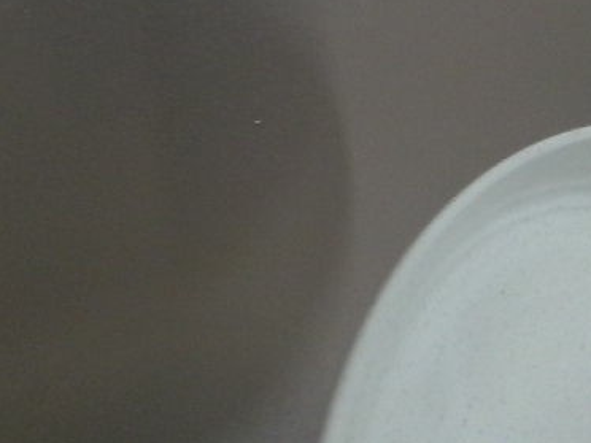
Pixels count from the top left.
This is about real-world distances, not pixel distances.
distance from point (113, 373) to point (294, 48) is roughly 14.0 cm
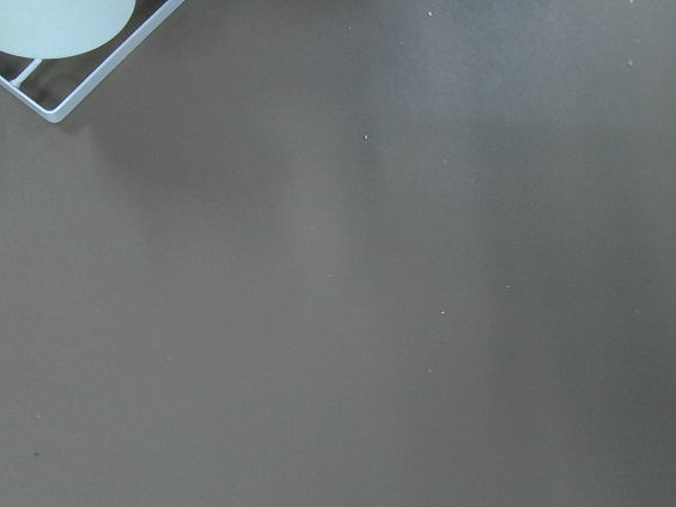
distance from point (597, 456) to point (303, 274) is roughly 24.8 cm
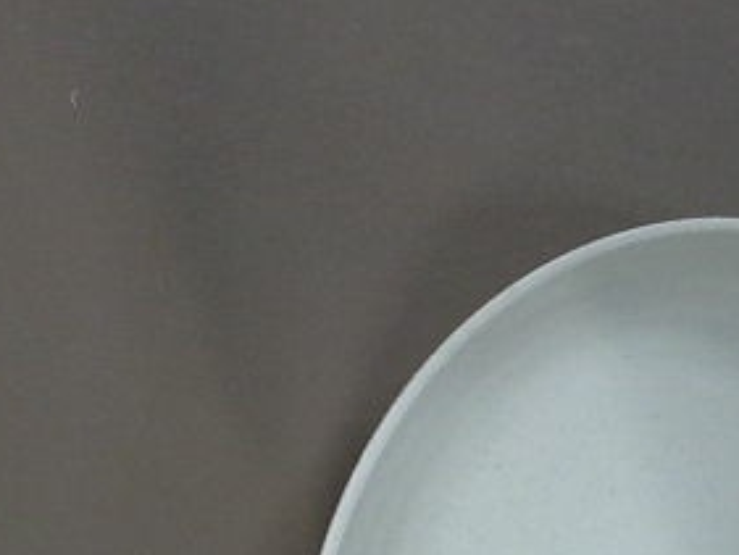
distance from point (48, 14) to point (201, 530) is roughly 10.9 cm
